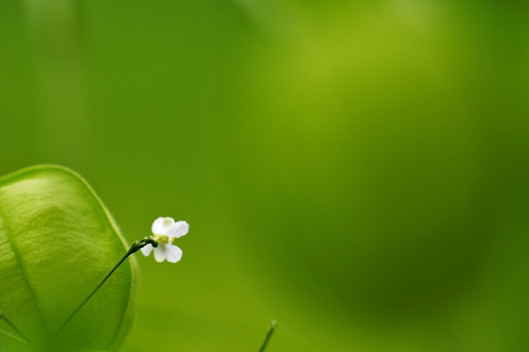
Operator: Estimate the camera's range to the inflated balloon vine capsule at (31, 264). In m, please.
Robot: Depth: 0.138m.
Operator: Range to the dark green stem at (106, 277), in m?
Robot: That's 0.126m.
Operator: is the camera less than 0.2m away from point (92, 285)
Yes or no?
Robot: Yes.
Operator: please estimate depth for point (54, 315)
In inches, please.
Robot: Somewhere near 5.4in.
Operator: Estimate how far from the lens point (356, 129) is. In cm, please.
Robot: Close to 20.6cm.
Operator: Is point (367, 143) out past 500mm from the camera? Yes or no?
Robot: No.
